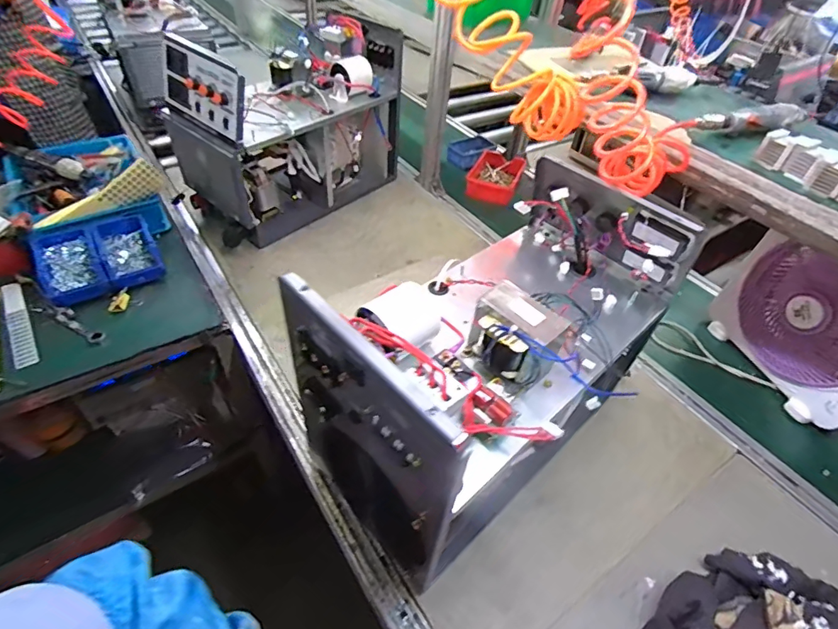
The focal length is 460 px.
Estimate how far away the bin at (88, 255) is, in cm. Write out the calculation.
Edge pixels: (34, 274), (158, 247)
Actual size: about 26.5 cm
Size in the image = sqrt((158 - 34)^2 + (274 - 247)^2) = 127 px
Depth = focal length * actual size / size in the image = 460 * 26.5 / 127 = 96.0 cm
